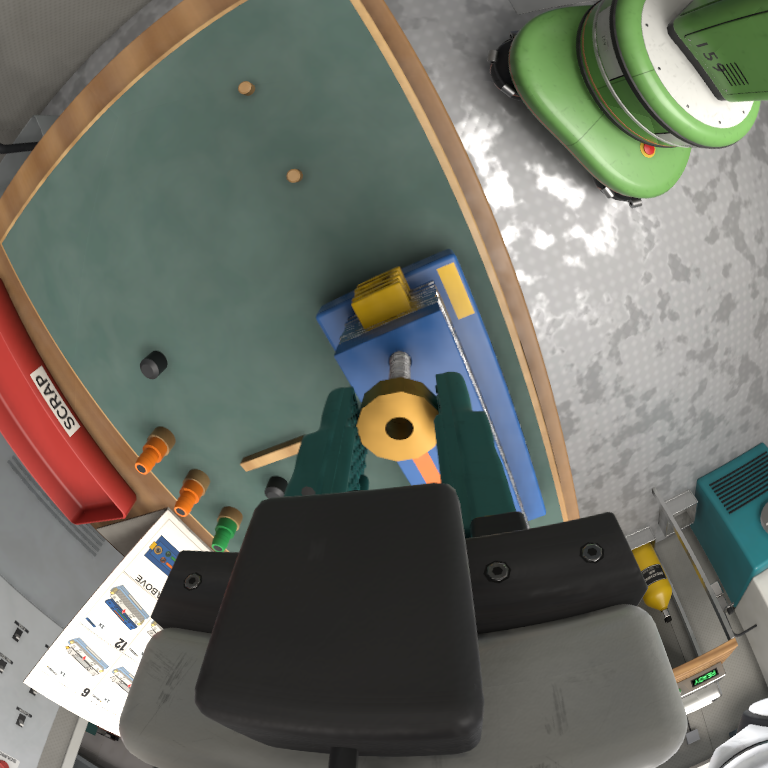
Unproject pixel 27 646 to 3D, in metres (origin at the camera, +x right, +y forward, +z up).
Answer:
(-1.282, 0.763, -0.944)

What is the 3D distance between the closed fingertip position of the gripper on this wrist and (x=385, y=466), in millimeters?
186

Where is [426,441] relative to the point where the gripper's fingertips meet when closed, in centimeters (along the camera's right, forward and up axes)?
(1.0, -1.0, -1.2)

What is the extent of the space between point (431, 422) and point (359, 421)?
0.026 metres

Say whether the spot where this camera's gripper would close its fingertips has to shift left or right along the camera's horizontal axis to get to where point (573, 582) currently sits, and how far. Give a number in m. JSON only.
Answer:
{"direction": "right", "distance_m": 0.026}

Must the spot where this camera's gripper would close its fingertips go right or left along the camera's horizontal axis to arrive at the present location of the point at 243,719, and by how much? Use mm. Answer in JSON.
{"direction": "left", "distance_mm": 21}

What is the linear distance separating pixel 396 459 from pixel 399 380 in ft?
0.105

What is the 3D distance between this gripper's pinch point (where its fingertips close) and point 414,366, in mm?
45

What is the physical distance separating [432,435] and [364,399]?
0.029m

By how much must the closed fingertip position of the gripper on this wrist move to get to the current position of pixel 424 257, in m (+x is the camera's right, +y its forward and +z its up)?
(0.020, 0.087, 0.092)

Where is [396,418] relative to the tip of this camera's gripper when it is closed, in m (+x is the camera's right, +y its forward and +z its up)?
(-0.001, 0.003, -0.004)

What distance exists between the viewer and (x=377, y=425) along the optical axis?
145 mm

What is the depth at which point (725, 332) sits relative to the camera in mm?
1150

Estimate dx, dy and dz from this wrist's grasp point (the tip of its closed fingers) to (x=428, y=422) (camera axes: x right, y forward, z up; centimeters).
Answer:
(1.0, -1.4, -0.4)

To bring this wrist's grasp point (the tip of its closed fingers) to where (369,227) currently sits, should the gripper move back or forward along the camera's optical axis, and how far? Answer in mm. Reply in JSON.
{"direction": "forward", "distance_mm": 79}

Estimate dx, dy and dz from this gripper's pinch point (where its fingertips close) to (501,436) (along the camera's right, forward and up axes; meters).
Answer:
(0.081, 0.126, -0.029)

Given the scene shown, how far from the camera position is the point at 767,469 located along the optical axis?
1271 mm

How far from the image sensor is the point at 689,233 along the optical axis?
99.0cm

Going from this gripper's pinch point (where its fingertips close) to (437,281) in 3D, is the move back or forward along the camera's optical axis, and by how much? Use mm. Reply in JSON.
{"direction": "forward", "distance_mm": 71}

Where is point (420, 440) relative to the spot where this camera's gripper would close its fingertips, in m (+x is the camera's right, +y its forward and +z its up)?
(0.008, -0.010, -0.011)
